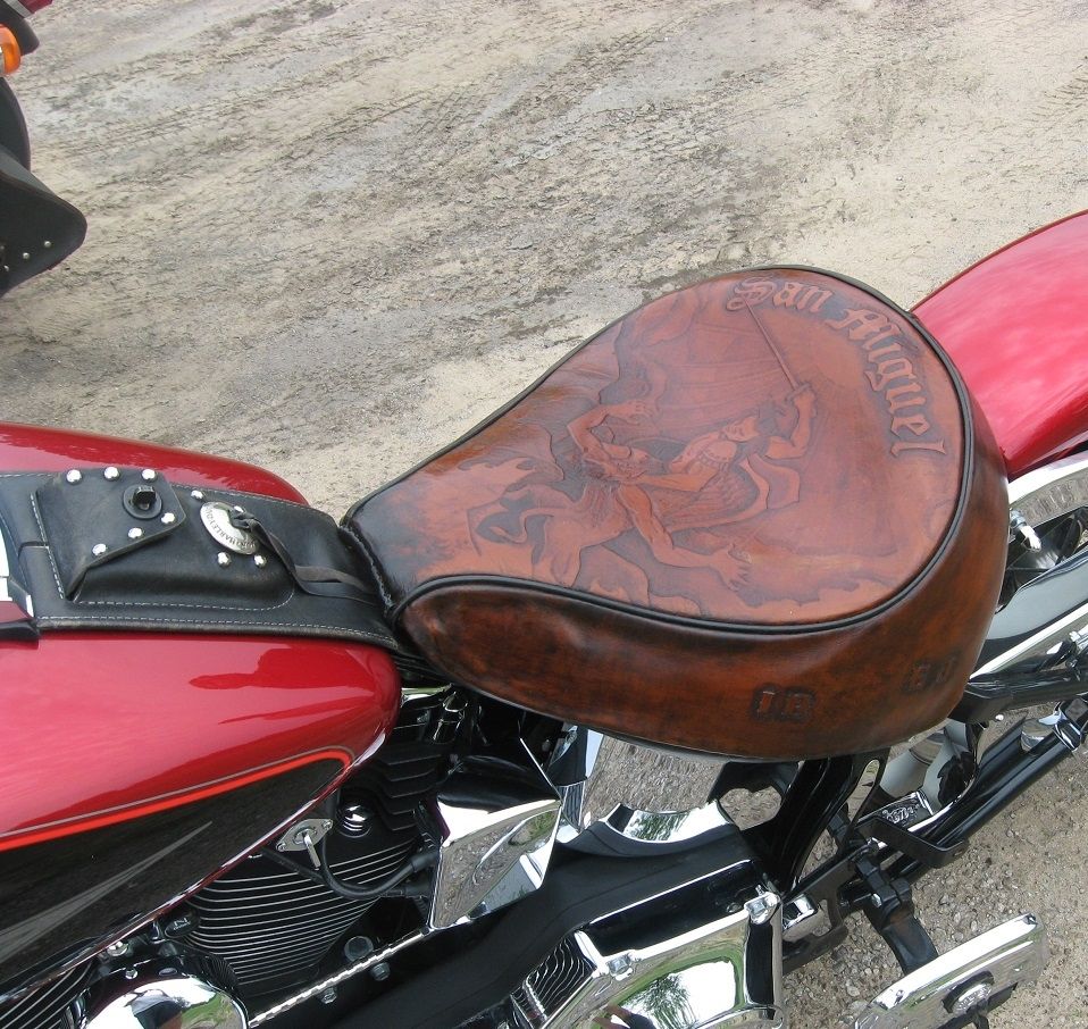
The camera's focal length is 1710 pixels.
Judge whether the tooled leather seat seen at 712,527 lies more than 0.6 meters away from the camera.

yes

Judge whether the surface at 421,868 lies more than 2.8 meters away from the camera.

no

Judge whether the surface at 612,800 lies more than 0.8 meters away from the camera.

yes

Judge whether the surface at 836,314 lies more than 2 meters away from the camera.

no

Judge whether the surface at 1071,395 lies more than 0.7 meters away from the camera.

yes

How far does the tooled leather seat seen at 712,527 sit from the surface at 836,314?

around 19.7 centimeters

